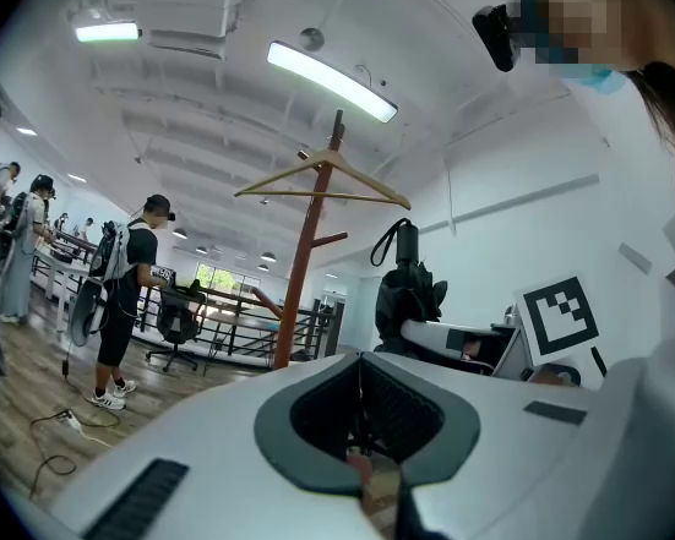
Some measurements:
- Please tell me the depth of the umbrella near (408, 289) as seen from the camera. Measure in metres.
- 0.203 metres
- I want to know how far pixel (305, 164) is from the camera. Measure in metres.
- 0.439 metres
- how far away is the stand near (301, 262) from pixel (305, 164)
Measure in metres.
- 0.259 metres
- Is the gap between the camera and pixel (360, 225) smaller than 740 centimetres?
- yes
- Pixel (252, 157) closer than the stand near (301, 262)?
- no
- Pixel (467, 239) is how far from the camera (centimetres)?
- 134.3 centimetres
